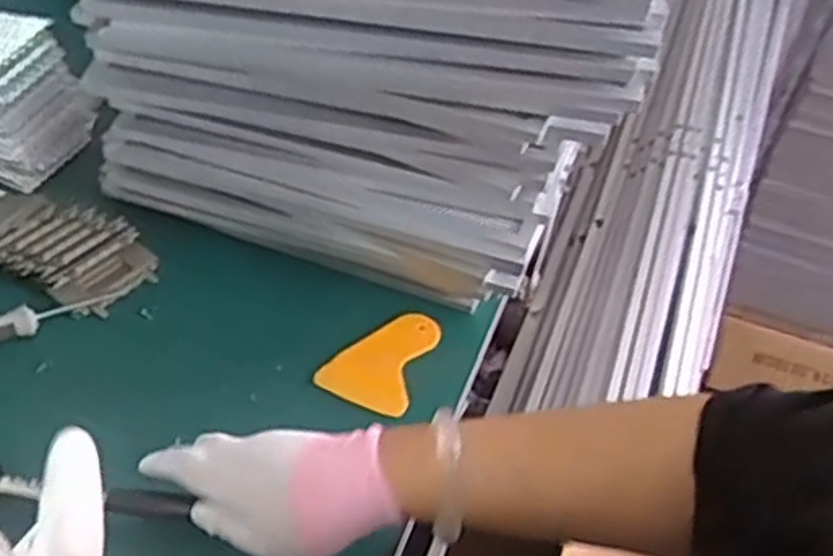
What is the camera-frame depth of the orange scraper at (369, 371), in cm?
71.5
